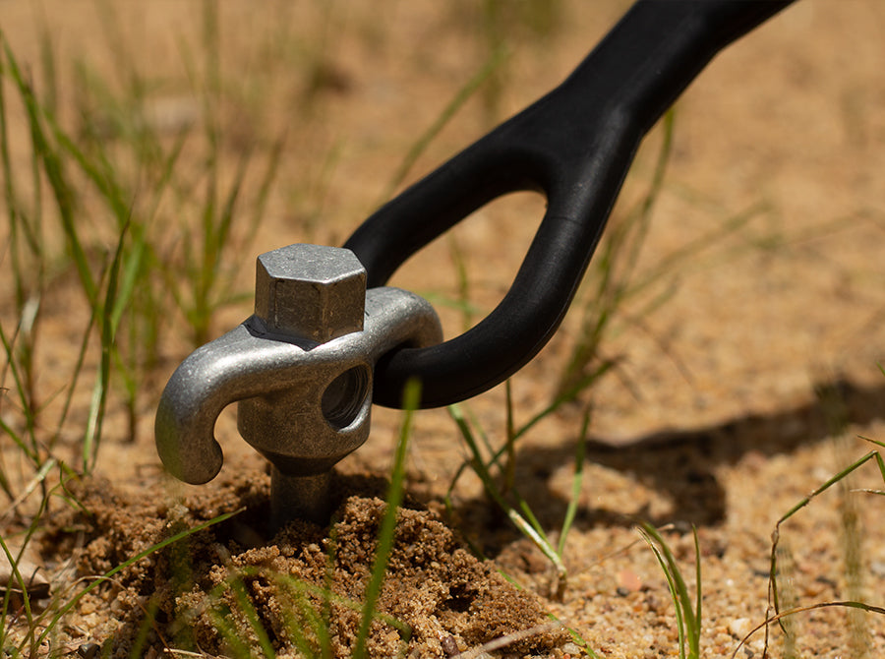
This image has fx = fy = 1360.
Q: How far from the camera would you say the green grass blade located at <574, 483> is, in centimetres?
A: 30.1
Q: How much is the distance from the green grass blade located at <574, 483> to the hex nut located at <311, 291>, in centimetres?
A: 9.4
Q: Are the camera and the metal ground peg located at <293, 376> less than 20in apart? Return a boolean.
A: True
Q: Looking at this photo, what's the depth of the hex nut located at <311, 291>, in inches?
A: 9.2
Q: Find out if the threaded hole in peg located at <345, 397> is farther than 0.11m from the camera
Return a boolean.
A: True
